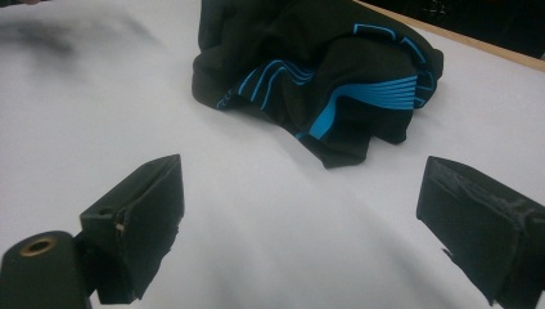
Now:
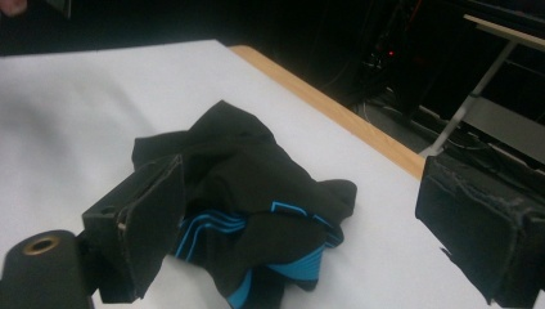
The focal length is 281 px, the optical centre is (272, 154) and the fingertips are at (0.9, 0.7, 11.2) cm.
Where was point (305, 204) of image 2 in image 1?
[392, 26]
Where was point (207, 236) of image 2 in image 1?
[283, 82]
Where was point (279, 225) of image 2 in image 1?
[363, 46]
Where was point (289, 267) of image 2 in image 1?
[377, 88]
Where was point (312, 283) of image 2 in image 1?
[403, 131]
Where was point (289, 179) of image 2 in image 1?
[371, 9]
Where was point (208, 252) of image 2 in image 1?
[286, 99]
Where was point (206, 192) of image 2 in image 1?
[278, 32]
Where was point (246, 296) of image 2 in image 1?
[331, 125]
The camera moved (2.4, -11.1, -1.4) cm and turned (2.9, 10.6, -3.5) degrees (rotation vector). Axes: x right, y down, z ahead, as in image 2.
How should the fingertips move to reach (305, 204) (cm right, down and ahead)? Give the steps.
In image 1: (392, 26)
Lens distortion: small
Corrected for the turn = (392, 26) rotated by (-2.9, -10.6, 3.5) degrees = (339, 55)
Disparity in y = 55 - 204 = -149 px
Pixels from centre = 55 - 154 = -99 px
Depth = (focal length * move down - pixels from centre * move ahead) / disparity = (281 * (-11.1) - (-99) * (-1.4)) / (-149) = (-3119.1 - 138.6) / (-149) = -3257.7 / (-149) = 21.9 cm
Right of the camera = (x - centre x) * depth / focal length = (305 - 272) * 21.9 / 281 = 2.6 cm
Down from the camera = (y - centre y) * depth / focal length = (204 - 154) * 21.9 / 281 = 3.9 cm
Offset = (right, down, depth) - fingertips = (2.6, 3.9, 21.9) - (0.9, 0.7, 11.2) = (1.7, 3.2, 10.7) cm
Would the fingertips close on that exact spot? no
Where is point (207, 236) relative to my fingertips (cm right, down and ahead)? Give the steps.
In image 1: (283, 82)
Lens distortion: small
Corrected for the turn = (283, 82) rotated by (-2.9, -10.6, 3.5) degrees = (235, 96)
Disparity in y = 96 - 236 = -140 px
Pixels from centre = 96 - 154 = -58 px
Depth = (focal length * move down - pixels from centre * move ahead) / disparity = (281 * (-11.1) - (-58) * (-1.4)) / (-140) = (-3119.1 - 81.2) / (-140) = -3200.3 / (-140) = 22.9 cm
Right of the camera = (x - centre x) * depth / focal length = (207 - 272) * 22.9 / 281 = -5.3 cm
Down from the camera = (y - centre y) * depth / focal length = (236 - 154) * 22.9 / 281 = 6.7 cm
Offset = (right, down, depth) - fingertips = (-5.3, 6.7, 22.9) - (0.9, 0.7, 11.2) = (-6.2, 6.0, 11.7) cm
Would the fingertips close on that exact spot? no
